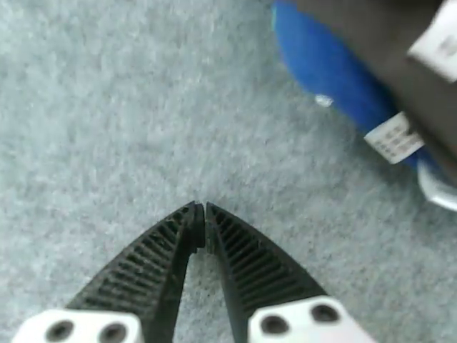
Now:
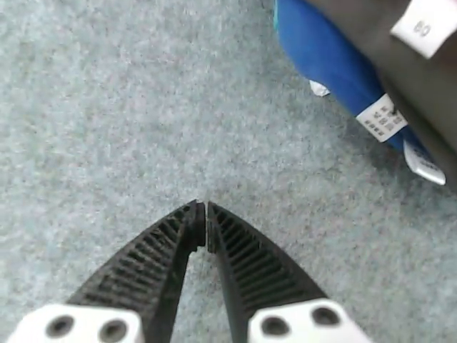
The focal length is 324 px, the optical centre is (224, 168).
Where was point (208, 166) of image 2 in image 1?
[203, 188]
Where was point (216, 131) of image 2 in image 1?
[210, 148]
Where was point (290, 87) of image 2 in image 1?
[291, 95]
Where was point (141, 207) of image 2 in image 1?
[132, 234]
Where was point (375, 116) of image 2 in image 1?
[388, 136]
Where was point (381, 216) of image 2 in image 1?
[391, 236]
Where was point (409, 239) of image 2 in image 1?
[421, 258]
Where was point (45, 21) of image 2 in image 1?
[15, 28]
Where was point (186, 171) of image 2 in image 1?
[178, 194]
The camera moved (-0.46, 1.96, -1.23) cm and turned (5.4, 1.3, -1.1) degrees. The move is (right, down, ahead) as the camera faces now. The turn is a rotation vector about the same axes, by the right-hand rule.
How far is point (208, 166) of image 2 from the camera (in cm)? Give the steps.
Same point in image 1: (203, 188)
Lens distortion: small
With the camera's turn undone = (203, 188) rotated by (-5.4, -1.3, 1.1) degrees = (195, 219)
Parallax in y = 219 - 166 = 53 px
Pixels from centre = 219 - 168 = 51 px
Depth = (focal length * move down - pixels from centre * move ahead) / parallax = (324 * 1.96 - 51 * (-1.23)) / 53 = (635.04 - (-62.73)) / 53 = 697.77 / 53 = 13.2 cm
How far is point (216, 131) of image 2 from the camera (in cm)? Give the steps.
Same point in image 1: (210, 148)
Lens distortion: small
With the camera's turn undone = (210, 148) rotated by (-5.4, -1.3, 1.1) degrees = (203, 178)
Parallax in y = 178 - 131 = 47 px
Pixels from centre = 178 - 168 = 10 px
Depth = (focal length * move down - pixels from centre * move ahead) / parallax = (324 * 1.96 - 10 * (-1.23)) / 47 = (635.04 - (-12.3)) / 47 = 647.34 / 47 = 13.8 cm
